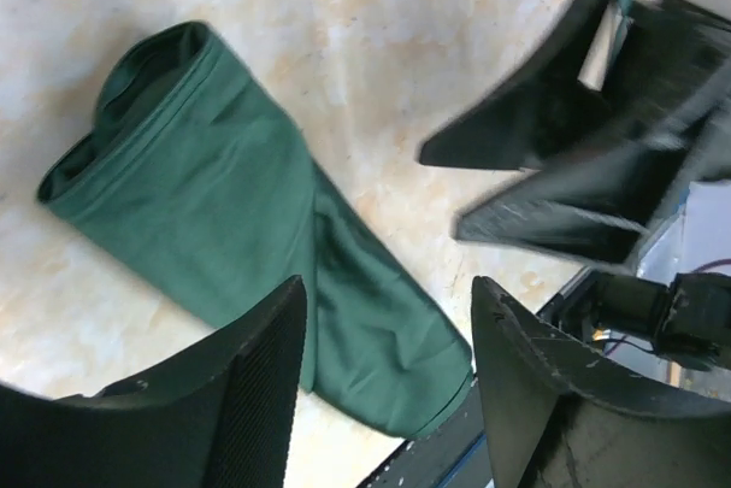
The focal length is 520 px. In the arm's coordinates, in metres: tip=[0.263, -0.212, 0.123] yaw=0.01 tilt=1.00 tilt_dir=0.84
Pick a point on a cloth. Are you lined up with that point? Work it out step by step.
Cloth: pixel (190, 186)
Spot straight below the gripper: (214, 235)
Offset right in the image: about -0.010 m
Offset up in the image: about 0.022 m
Image right, in the arm's axes = (cos(yaw), sin(yaw)) = (cos(0.01), sin(0.01)) = (1.000, 0.010)
Image up, in the arm's axes = (-sin(yaw), cos(yaw)) = (-0.010, 1.000)
Move = offset right * image right + offset up * image up = -0.010 * (1.000, 0.010) + 0.022 * (-0.010, 1.000) = (-0.010, 0.022) m
Target = tip + move = (0.263, -0.212) + (-0.010, 0.022) = (0.253, -0.190) m
Length of the move = sqrt((-0.010)^2 + 0.022^2) = 0.024 m
Lined up (within 0.02 m)? 0.024 >= 0.02, so no
